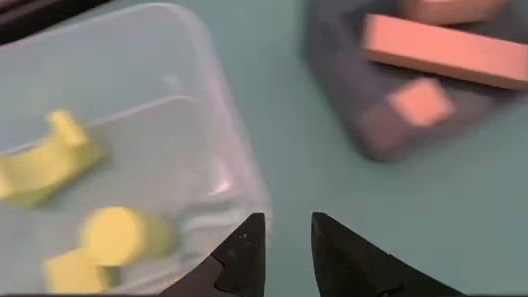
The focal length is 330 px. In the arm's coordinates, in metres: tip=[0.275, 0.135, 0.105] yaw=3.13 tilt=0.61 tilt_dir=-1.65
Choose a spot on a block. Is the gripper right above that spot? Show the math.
Block: pixel (405, 43)
Going straight down, the gripper lands at: (264, 246)
Error right in the picture ≈ 0.100 m
Error up in the picture ≈ 0.142 m
Picture right, in the arm's axes = (cos(yaw), sin(yaw)) = (cos(3.13), sin(3.13)) = (-1.000, 0.012)
Picture up, in the arm's axes = (-sin(yaw), cos(yaw)) = (-0.012, -1.000)
Move = error right × picture right + error up × picture up = 0.100 × (-1.000, 0.012) + 0.142 × (-0.012, -1.000) = (-0.102, -0.141) m
Target = tip + move = (0.275, 0.135) + (-0.102, -0.141) = (0.173, -0.006) m
Length of the move = √((-0.102)² + (-0.141)²) = 0.174 m
Lined up (within 0.02 m)? 0.174 ≥ 0.02, so no
